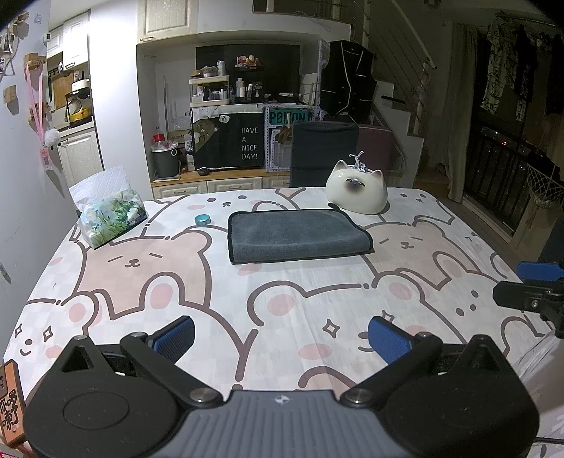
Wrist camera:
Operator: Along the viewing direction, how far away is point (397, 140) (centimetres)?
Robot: I'd say 218.8 centimetres.
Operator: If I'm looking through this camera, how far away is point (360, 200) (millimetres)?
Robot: That's 666 millimetres.
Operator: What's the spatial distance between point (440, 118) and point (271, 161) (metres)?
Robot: I'd say 2.175 metres.
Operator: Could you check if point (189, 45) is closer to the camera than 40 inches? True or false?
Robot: False
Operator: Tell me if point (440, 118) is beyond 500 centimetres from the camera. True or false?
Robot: False
